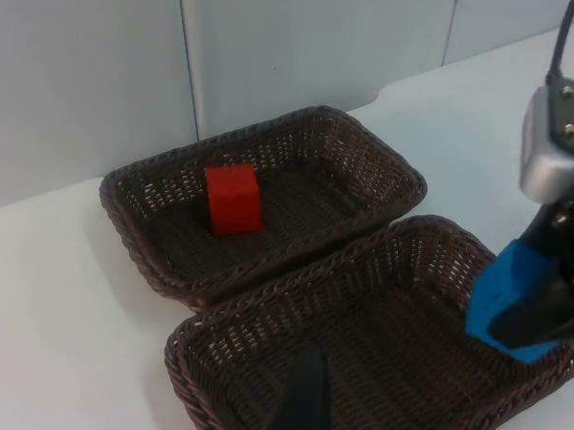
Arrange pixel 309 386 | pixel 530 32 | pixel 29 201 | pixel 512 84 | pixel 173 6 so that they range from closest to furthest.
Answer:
pixel 309 386 < pixel 173 6 < pixel 29 201 < pixel 512 84 < pixel 530 32

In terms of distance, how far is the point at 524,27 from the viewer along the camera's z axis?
93.6cm

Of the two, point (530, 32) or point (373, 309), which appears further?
point (530, 32)

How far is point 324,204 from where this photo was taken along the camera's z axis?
639mm

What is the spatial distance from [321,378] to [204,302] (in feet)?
1.34

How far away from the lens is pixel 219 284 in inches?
19.16

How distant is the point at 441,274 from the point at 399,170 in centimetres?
11.9

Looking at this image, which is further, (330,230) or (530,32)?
(530,32)

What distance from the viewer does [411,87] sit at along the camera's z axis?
85.1 cm

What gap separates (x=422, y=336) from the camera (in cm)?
51.9

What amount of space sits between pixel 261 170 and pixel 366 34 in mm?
250

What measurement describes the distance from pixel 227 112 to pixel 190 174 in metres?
0.14

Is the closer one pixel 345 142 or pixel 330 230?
pixel 330 230

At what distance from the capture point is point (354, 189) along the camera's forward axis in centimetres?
65.3

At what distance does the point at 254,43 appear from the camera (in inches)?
27.16

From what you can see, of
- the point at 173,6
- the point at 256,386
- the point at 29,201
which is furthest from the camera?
the point at 29,201

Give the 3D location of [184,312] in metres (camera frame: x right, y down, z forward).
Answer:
(-0.097, 0.092, 0.549)

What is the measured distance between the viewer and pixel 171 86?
669mm

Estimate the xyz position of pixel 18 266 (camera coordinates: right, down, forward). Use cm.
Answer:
(-26.9, 5.1, 59.1)

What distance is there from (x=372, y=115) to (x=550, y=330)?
49.7cm

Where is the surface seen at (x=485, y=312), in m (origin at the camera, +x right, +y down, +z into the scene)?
(0.126, 0.062, 0.374)

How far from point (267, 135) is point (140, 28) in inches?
6.71

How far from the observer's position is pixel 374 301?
0.55m
